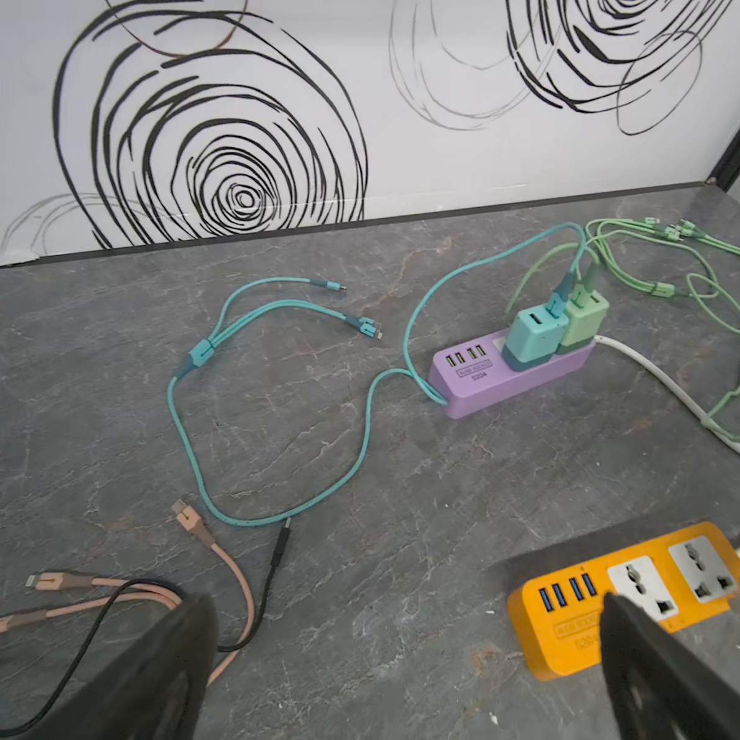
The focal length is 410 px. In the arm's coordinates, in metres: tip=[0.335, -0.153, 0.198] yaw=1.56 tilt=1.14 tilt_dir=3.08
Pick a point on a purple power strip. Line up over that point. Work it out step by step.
Purple power strip: pixel (470, 376)
Spot straight below the gripper: (366, 684)
Offset right in the image ≈ 0.077 m
Offset up in the image ≈ 0.199 m
Image right, in the arm's axes = (cos(yaw), sin(yaw)) = (cos(1.56), sin(1.56)) = (0.011, 1.000)
Image up, in the arm's axes = (-sin(yaw), cos(yaw)) = (-1.000, 0.011)
Move = offset right * image right + offset up * image up = 0.077 * (0.011, 1.000) + 0.199 * (-1.000, 0.011) = (-0.198, 0.079) m
Goal = tip + move = (0.335, -0.153) + (-0.198, 0.079) = (0.137, -0.074) m
Length of the move = sqrt((-0.198)^2 + 0.079^2) = 0.213 m
Lined up before moving (within 0.02 m)? 0.213 >= 0.02, so no
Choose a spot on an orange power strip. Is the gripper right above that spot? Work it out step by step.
Orange power strip: pixel (676, 574)
Spot straight below the gripper: (366, 684)
Offset right in the image ≈ 0.199 m
Offset up in the image ≈ 0.053 m
Image right, in the arm's axes = (cos(yaw), sin(yaw)) = (cos(1.56), sin(1.56)) = (0.011, 1.000)
Image up, in the arm's axes = (-sin(yaw), cos(yaw)) = (-1.000, 0.011)
Move = offset right * image right + offset up * image up = 0.199 * (0.011, 1.000) + 0.053 * (-1.000, 0.011) = (-0.051, 0.200) m
Goal = tip + move = (0.335, -0.153) + (-0.051, 0.200) = (0.284, 0.047) m
Length of the move = sqrt((-0.051)^2 + 0.200^2) = 0.206 m
Lined up (within 0.02 m)? 0.206 >= 0.02, so no
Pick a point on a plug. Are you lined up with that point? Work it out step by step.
Plug: pixel (536, 330)
Spot straight below the gripper: (366, 684)
Offset right in the image ≈ 0.119 m
Offset up in the image ≈ 0.207 m
Image right, in the arm's axes = (cos(yaw), sin(yaw)) = (cos(1.56), sin(1.56)) = (0.011, 1.000)
Image up, in the arm's axes = (-sin(yaw), cos(yaw)) = (-1.000, 0.011)
Move = offset right * image right + offset up * image up = 0.119 * (0.011, 1.000) + 0.207 * (-1.000, 0.011) = (-0.206, 0.121) m
Goal = tip + move = (0.335, -0.153) + (-0.206, 0.121) = (0.129, -0.032) m
Length of the move = sqrt((-0.206)^2 + 0.121^2) = 0.239 m
Lined up (within 0.02 m)? 0.239 >= 0.02, so no
